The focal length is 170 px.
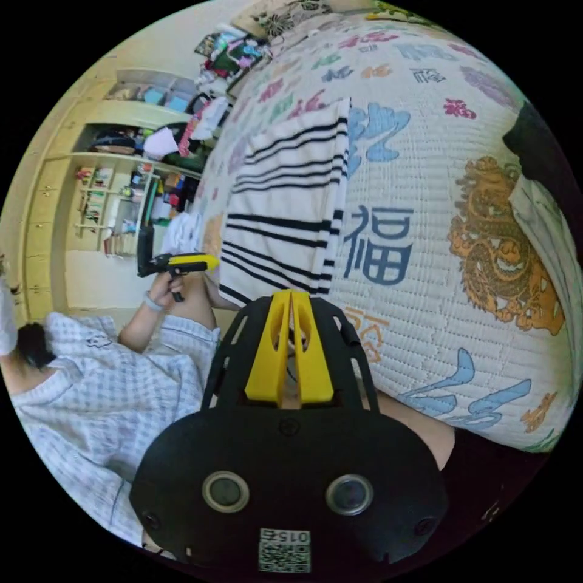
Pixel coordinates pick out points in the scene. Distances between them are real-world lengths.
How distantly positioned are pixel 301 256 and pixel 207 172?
911 mm

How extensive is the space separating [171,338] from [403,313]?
0.625m

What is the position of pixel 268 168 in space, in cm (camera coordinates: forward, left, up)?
(27.6, 4.5, 25.1)

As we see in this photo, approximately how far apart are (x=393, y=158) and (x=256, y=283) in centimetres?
29.0

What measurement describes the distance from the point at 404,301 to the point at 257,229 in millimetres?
265

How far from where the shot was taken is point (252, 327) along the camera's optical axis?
88 millimetres

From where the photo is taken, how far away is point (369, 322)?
18.6cm

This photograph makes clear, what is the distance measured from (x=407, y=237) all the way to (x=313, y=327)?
15.6 centimetres

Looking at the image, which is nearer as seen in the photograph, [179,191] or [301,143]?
[301,143]

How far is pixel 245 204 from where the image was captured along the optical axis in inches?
12.87

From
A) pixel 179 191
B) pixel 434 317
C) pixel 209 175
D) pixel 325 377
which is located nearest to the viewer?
pixel 325 377

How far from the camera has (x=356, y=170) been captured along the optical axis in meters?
0.187

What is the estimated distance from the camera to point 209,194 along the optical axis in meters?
0.630

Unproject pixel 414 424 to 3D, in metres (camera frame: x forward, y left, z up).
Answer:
(0.136, -0.145, -0.149)

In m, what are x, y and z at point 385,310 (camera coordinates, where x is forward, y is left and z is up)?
(0.173, -0.105, -0.014)

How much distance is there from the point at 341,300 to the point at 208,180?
87.3 centimetres

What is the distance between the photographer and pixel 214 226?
543mm

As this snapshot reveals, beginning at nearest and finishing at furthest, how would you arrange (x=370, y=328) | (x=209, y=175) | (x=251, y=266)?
(x=370, y=328) → (x=251, y=266) → (x=209, y=175)

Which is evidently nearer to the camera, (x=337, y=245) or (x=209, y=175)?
(x=337, y=245)

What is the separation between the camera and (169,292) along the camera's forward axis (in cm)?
39.0

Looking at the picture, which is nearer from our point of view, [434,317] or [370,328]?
[434,317]

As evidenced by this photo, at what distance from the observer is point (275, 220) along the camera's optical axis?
267mm

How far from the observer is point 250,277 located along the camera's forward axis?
1.034ft
